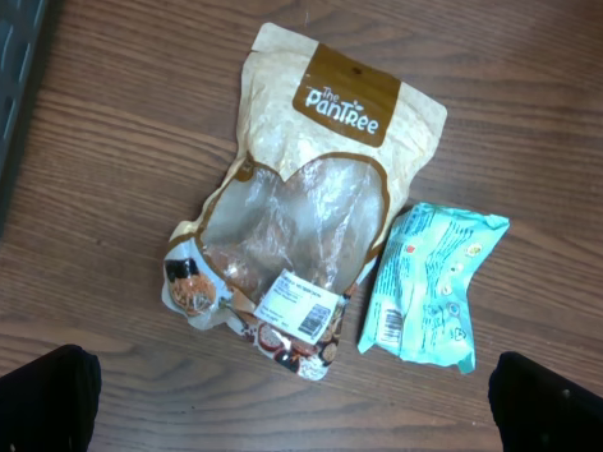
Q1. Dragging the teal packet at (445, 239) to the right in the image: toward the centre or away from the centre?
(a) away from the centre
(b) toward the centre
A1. a

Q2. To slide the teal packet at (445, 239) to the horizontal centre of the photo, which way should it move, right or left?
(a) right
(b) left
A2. b

